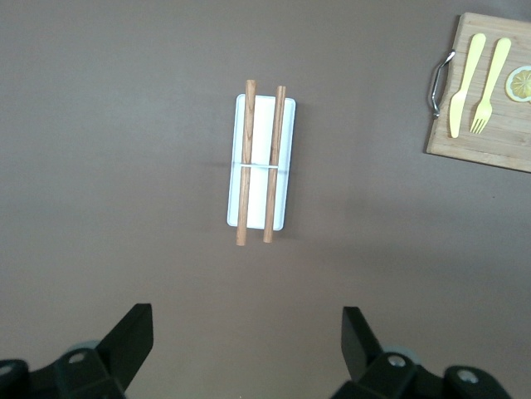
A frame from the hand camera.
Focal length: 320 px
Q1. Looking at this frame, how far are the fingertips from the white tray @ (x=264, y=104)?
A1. about 44.8 cm

